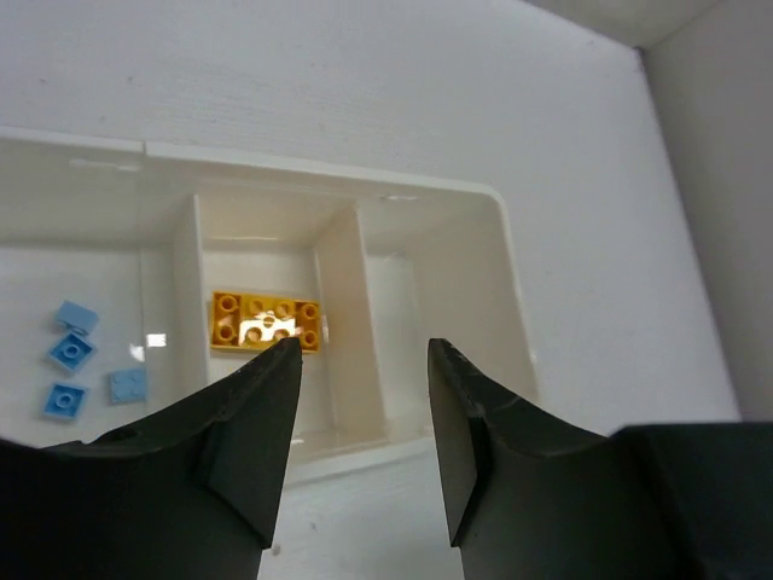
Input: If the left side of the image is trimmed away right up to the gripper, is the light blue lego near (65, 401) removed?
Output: Yes
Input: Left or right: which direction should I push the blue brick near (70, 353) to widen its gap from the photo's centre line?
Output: Left
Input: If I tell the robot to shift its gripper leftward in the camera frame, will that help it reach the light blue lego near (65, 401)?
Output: Yes
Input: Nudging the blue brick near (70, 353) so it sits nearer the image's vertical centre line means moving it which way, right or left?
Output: Right
